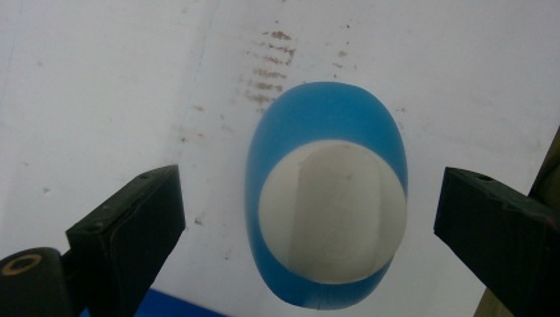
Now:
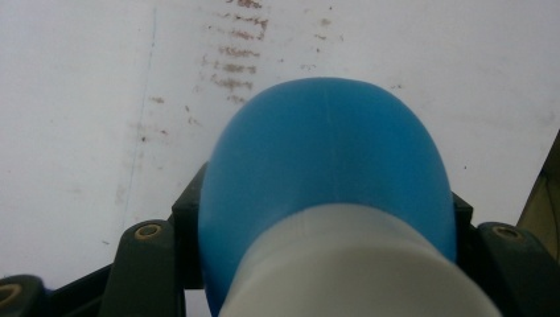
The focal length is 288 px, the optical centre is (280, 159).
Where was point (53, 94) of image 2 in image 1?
[115, 98]
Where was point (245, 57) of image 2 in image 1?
[274, 78]
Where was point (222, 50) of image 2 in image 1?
[256, 71]
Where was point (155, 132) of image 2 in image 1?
[193, 135]
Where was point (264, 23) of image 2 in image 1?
[292, 51]
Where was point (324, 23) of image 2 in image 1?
[341, 54]
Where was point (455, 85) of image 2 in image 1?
[451, 111]
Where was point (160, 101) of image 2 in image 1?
[200, 109]
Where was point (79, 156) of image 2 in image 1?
[128, 150]
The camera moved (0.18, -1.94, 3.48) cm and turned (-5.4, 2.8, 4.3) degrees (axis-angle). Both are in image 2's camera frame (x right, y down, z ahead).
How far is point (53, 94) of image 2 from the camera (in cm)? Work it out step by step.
Same point in image 1: (115, 98)
Lens distortion: small
Corrected for the turn = (115, 98) rotated by (5.4, -2.8, -4.3) degrees = (86, 81)
Disparity in x = 86 - 53 = 33 px
Pixels from centre = 86 - 280 = -194 px
Depth = (focal length × move right - pixels from centre × move ahead) / disparity = (288 × 0.18 - (-194) × 3.48) / 33 = (51.84 - (-675.12)) / 33 = 726.96 / 33 = 22.0 cm
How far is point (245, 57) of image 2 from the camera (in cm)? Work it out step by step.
Same point in image 1: (274, 78)
Lens distortion: small
Corrected for the turn = (274, 78) rotated by (5.4, -2.8, -4.3) degrees = (252, 49)
Disparity in y = 49 - 57 = -8 px, too small to triangulate
Depth ≈ 20.5 cm
